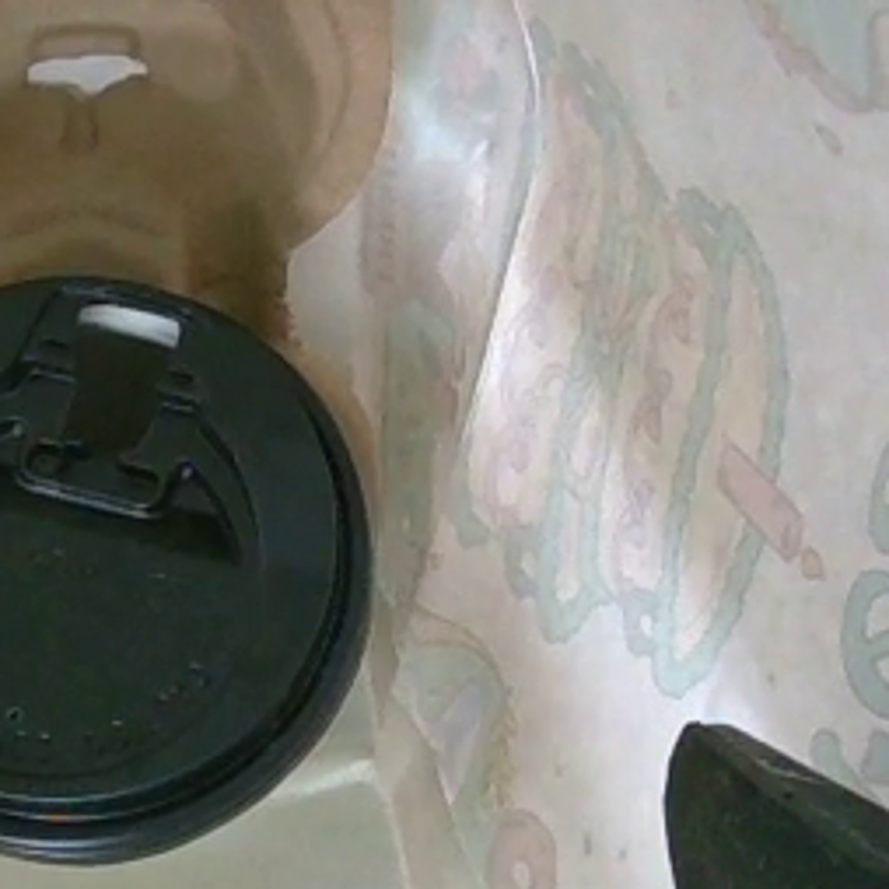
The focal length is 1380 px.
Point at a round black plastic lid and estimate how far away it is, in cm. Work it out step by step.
Location: (75, 540)
Opposite edges: (78, 281), (78, 859)
Apparent size = 859 - 281 = 578 px
Physical size ≈ 8.4 cm
Depth = focal length × physical size / apparent size = 1380 × 8.4 / 578 = 20.1 cm
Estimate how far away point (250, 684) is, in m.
0.195
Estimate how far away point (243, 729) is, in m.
0.195
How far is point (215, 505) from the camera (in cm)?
20.2
